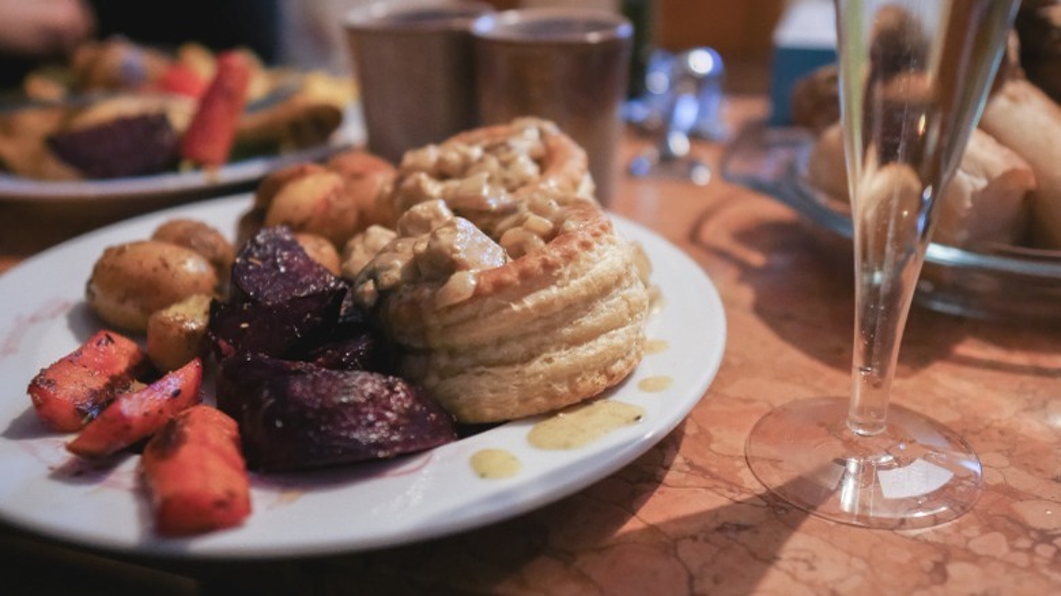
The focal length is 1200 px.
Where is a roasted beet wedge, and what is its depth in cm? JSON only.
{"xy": [324, 412], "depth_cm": 34.8}
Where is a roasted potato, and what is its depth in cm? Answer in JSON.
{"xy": [146, 280], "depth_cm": 44.3}
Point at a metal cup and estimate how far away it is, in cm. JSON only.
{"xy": [558, 76], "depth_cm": 57.8}
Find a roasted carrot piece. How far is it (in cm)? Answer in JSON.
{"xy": [140, 412], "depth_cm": 35.7}
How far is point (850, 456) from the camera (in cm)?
38.3
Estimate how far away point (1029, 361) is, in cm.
45.3
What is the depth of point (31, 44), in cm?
81.4
